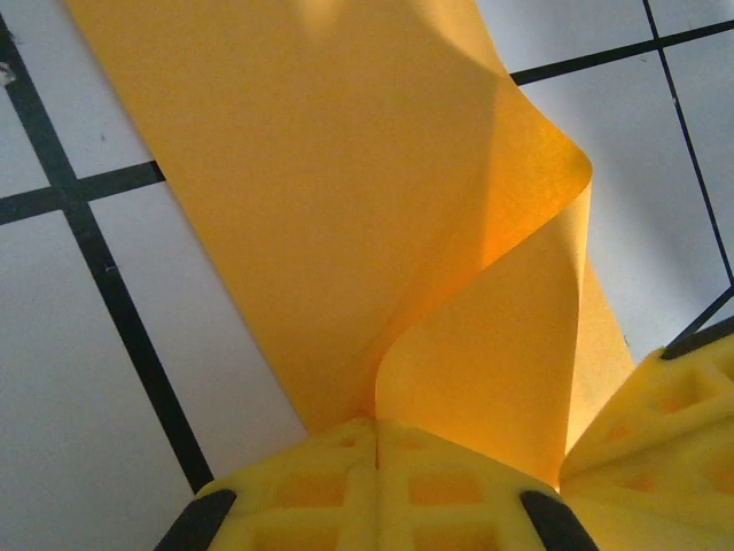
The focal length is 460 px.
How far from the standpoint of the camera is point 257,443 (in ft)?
0.28

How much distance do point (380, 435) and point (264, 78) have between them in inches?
2.90

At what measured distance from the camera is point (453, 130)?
11.5cm

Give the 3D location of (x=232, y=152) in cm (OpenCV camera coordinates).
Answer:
(-2.6, -2.4, 8.8)

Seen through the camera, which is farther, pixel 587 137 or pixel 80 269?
pixel 587 137

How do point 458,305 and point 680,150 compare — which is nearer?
point 458,305

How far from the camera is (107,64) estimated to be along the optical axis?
79 mm

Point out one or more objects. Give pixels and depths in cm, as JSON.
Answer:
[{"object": "sheet", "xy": [321, 195], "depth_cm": 9.6}]

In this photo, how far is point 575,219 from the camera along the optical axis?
0.441 feet

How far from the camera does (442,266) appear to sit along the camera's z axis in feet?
0.36

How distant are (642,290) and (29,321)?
165 millimetres

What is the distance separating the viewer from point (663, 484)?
0.07 m

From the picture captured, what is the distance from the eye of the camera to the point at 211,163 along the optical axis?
0.09 m

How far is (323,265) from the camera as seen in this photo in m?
0.10

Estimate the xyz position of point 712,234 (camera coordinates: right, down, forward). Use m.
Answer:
(0.136, -0.017, 0.175)

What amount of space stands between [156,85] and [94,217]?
0.03m

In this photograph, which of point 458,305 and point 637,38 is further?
point 637,38

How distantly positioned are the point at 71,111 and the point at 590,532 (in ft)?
0.38
